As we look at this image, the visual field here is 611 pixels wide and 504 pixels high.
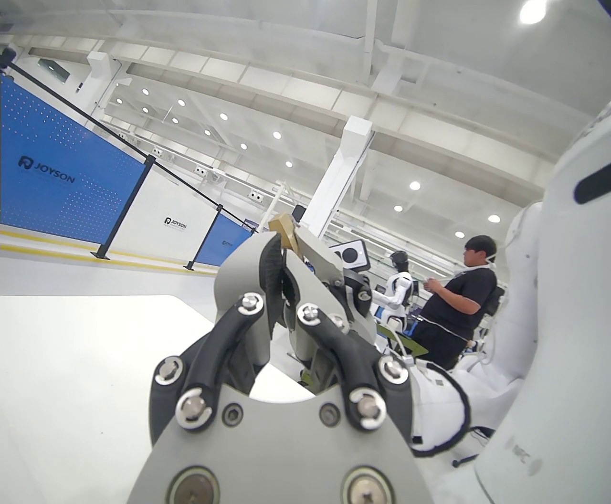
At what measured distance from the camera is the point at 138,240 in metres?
2.601

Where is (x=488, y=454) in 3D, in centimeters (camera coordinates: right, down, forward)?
(17.7, 17.7, 18.1)

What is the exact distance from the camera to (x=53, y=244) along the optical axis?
5.954 feet

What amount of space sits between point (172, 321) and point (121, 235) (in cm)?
233.4

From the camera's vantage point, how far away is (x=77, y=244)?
78.73 inches

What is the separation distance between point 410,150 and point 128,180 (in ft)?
14.146

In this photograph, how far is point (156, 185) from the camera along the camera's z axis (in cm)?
247.2

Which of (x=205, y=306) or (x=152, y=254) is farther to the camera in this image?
(x=152, y=254)

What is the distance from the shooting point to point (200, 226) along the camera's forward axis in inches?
135.57

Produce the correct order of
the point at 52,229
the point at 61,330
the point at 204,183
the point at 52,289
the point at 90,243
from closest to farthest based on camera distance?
the point at 61,330
the point at 52,289
the point at 52,229
the point at 90,243
the point at 204,183

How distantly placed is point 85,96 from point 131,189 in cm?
563.4

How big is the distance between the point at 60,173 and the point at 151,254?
54.51 inches

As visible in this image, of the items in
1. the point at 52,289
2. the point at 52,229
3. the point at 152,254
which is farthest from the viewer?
the point at 152,254

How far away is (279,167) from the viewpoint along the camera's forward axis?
609.5 centimetres

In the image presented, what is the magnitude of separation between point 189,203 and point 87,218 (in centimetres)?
121.2

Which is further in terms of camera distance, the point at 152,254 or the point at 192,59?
the point at 192,59

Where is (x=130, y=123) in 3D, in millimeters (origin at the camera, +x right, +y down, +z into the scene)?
(-4589, -3793, 6321)

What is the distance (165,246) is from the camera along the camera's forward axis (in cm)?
302.3

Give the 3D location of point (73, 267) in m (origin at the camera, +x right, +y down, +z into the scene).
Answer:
(-1.699, 0.103, 1.711)

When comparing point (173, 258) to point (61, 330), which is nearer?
point (61, 330)

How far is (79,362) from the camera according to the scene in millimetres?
333

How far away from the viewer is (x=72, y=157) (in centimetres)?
165.7

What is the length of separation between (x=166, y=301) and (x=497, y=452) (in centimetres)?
76.2
